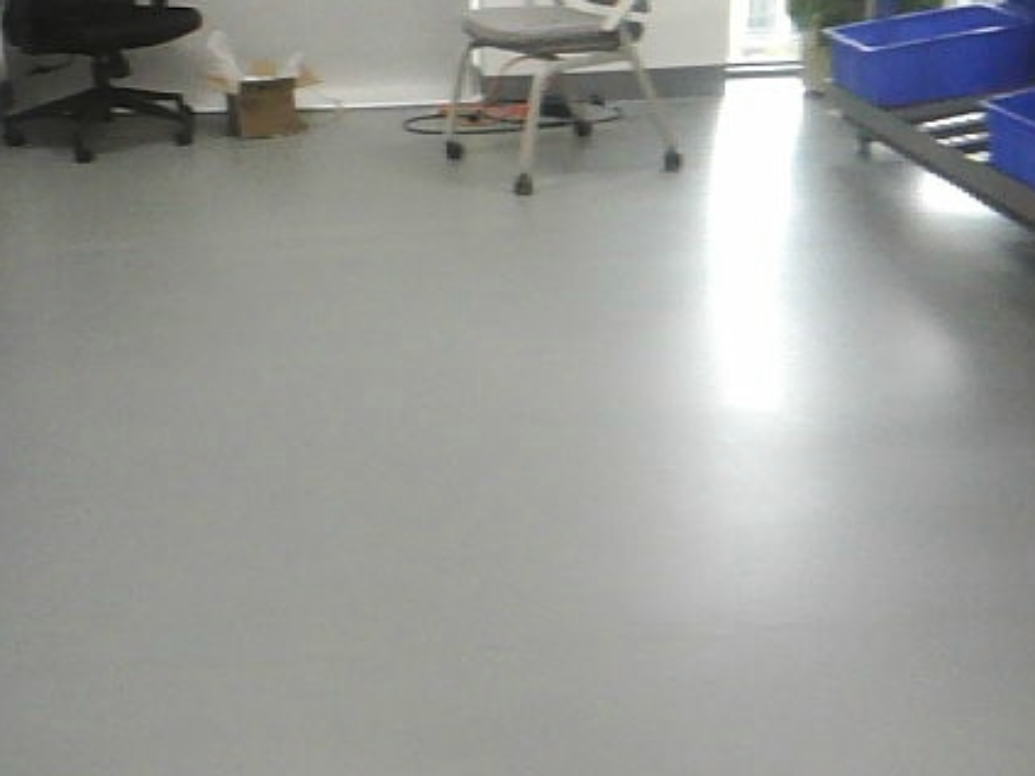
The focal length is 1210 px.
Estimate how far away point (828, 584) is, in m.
1.63
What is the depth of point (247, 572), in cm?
172.3
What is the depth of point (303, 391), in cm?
227.4
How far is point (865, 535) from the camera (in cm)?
176.3
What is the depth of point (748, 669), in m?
1.50
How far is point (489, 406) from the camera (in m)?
2.17
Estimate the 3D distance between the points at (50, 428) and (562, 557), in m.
0.99
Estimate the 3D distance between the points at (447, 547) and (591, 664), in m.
0.34
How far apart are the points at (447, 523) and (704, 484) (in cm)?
41.2
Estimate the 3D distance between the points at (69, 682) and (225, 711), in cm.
21.5
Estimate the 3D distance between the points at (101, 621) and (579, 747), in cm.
67.8
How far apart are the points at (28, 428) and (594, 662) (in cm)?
119.1
